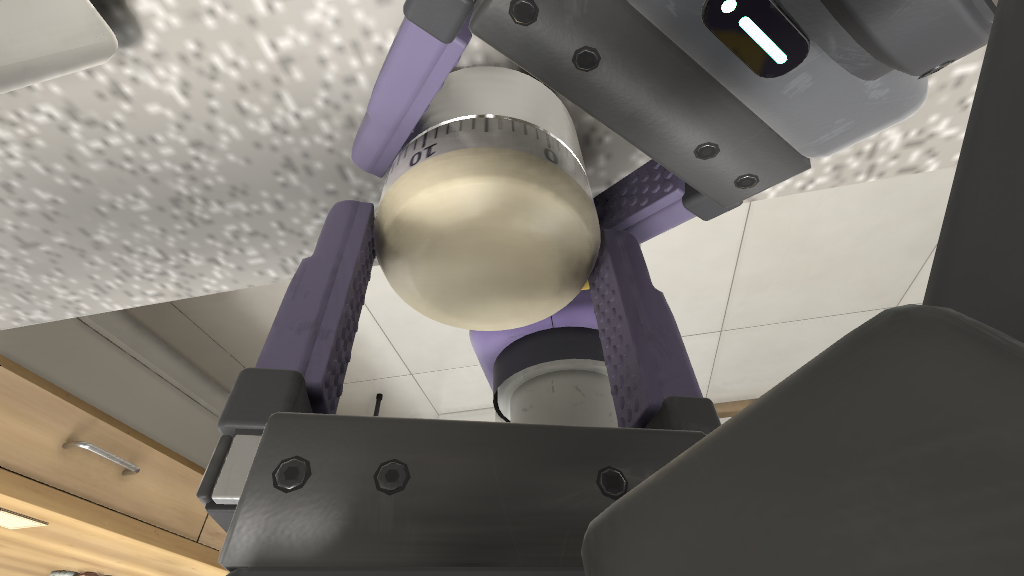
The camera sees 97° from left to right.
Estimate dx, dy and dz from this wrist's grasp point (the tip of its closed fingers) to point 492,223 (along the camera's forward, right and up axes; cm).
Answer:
(-2.3, 0.2, 0.1)

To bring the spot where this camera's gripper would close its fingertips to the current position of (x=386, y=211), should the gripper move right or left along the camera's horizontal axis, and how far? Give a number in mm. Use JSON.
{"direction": "left", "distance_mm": 24}

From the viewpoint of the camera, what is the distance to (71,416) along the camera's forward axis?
0.77 meters

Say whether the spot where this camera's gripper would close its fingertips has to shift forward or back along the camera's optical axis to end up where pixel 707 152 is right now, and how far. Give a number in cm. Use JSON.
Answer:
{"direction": "back", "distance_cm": 3.9}

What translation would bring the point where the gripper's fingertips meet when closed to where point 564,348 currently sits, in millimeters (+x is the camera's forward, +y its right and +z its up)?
(211, 46, -59)

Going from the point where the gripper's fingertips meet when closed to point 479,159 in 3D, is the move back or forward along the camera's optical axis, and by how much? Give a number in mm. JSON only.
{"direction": "back", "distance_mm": 26}

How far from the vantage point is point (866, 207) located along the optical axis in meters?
1.29

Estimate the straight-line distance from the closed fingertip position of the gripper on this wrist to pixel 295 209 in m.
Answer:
0.09

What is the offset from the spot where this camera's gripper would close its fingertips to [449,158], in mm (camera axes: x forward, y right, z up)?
(-25, -8, 16)

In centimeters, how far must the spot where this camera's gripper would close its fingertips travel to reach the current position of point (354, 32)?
7.2

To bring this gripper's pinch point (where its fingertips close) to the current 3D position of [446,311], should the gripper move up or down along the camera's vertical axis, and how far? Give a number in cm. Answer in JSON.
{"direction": "down", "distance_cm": 2.1}

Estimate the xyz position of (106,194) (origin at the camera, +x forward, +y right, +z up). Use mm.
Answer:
(170, -150, 35)

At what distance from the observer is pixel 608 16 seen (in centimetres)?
7.0

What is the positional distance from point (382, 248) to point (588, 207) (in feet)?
0.17

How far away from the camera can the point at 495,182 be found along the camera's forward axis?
103 millimetres

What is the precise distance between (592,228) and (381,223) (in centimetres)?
5.3

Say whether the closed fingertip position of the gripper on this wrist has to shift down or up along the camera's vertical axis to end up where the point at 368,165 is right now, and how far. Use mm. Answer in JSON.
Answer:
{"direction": "up", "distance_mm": 20}

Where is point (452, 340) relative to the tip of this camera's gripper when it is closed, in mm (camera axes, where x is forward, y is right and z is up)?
(1557, -213, -208)

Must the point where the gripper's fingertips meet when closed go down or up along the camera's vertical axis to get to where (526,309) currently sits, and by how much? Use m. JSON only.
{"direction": "down", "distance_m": 0.020}

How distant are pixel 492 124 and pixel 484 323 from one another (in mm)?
55
